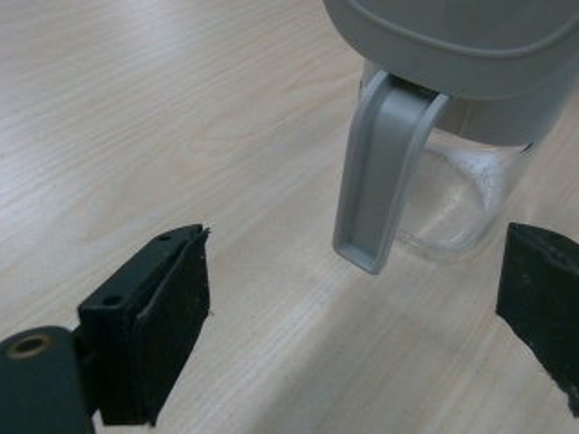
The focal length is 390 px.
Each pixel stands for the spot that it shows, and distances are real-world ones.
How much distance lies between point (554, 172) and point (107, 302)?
0.24 m

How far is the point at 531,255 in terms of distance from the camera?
0.08 m

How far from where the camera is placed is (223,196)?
210 mm

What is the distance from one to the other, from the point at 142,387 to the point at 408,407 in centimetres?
10.7

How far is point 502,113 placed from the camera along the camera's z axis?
0.384 feet

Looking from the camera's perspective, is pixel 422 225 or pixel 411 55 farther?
pixel 422 225

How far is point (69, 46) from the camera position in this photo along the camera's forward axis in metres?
0.31

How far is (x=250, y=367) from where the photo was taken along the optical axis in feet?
0.50

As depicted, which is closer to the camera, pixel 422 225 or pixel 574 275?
pixel 574 275

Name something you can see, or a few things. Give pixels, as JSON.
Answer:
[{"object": "clear jar", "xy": [469, 194]}]

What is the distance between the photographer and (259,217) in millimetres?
200

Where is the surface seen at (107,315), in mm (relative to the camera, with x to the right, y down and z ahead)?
(-29, 16, 66)

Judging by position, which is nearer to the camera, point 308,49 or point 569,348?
point 569,348

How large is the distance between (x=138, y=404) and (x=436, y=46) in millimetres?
103

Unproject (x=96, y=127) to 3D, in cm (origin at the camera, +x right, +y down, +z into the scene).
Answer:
(-11.6, -5.5, 24.9)

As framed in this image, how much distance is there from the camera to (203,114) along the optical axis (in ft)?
0.84

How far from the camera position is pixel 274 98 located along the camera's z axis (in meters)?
0.27

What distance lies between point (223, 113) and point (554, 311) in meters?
0.22
